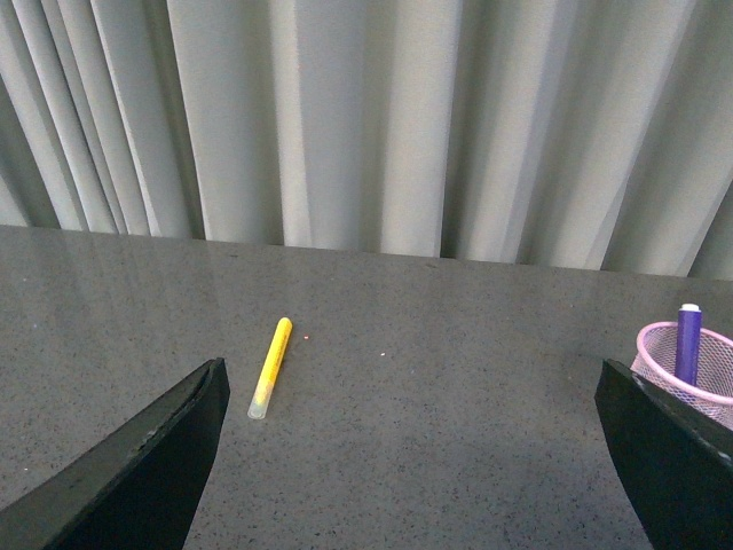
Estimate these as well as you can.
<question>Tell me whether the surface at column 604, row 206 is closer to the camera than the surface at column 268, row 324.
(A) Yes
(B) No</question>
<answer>(B) No</answer>
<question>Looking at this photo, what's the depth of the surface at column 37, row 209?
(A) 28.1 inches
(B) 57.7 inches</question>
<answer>(A) 28.1 inches</answer>
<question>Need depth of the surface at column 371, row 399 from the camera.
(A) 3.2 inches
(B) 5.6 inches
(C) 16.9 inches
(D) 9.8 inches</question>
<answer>(C) 16.9 inches</answer>
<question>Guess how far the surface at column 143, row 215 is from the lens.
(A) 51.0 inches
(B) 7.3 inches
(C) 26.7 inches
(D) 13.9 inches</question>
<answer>(C) 26.7 inches</answer>
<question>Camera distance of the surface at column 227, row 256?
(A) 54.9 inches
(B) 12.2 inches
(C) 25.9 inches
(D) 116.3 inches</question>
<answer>(C) 25.9 inches</answer>
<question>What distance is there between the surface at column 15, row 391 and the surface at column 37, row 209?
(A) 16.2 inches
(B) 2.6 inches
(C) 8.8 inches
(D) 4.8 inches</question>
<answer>(A) 16.2 inches</answer>
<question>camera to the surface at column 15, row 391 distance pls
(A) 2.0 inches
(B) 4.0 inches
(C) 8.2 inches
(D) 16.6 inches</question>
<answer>(D) 16.6 inches</answer>
